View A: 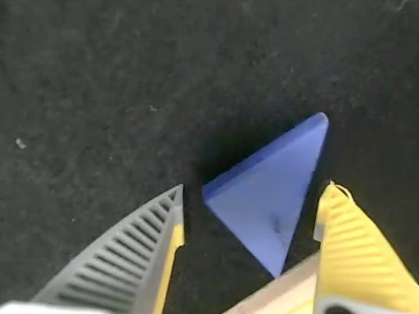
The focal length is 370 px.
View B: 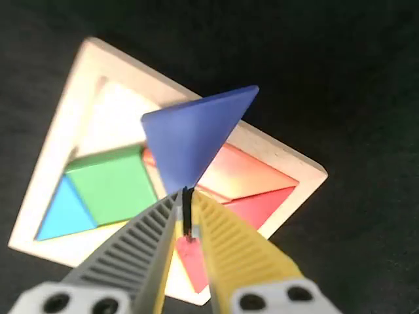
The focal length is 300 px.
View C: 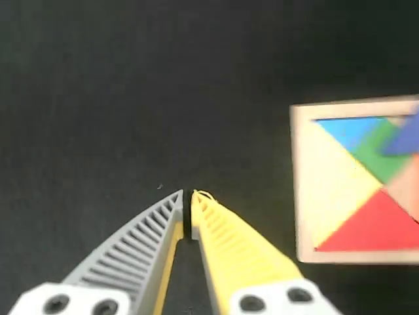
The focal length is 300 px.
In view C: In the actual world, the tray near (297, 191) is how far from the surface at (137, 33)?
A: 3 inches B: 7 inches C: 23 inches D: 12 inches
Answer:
B
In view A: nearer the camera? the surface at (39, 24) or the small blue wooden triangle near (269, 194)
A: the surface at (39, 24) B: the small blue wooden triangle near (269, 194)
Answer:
A
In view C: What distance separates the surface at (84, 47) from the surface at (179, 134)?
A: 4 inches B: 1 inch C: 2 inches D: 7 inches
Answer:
A
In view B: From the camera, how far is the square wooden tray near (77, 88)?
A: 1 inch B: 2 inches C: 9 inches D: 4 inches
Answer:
D
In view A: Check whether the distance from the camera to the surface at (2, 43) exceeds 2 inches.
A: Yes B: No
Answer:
A
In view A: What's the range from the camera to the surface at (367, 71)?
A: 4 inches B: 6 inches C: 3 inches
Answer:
A
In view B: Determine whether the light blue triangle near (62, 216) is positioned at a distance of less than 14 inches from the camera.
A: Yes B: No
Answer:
A
